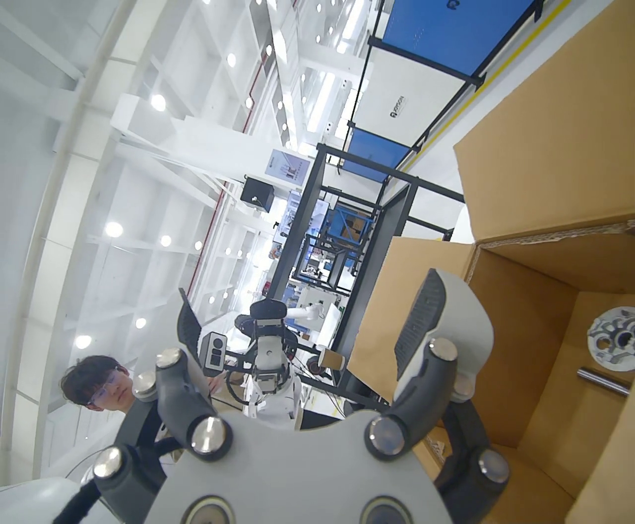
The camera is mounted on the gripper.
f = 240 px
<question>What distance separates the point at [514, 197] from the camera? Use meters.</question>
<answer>~0.208m</answer>
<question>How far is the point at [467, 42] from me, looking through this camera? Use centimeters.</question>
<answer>~171.0cm</answer>
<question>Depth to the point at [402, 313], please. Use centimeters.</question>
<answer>~32.7cm</answer>
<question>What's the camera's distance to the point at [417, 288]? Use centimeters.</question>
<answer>~31.9cm</answer>
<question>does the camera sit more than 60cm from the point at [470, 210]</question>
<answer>no</answer>
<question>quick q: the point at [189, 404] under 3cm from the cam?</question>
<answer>no</answer>
